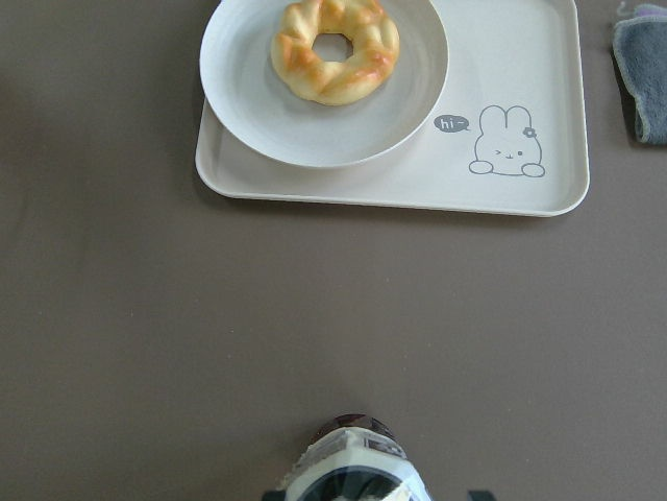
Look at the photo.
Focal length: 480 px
How far away does point x=602, y=181 sit from the point where this was shot?
It's roughly 381 mm from the lens.
How far from the camera would you say point x=256, y=247 is?
The depth is 372 mm.
Point x=548, y=472 and point x=105, y=144: which is further from the camera?
Point x=105, y=144 sits farther back.
dist point x=602, y=181 to point x=42, y=385?
approx 452 mm
Distance of point x=495, y=44 from the lens?
Looks like 415 mm.
Need depth of point x=424, y=68 from the camera.
Looks like 399 mm.
What's the camera's distance to point x=42, y=385?
Depth: 349 mm.
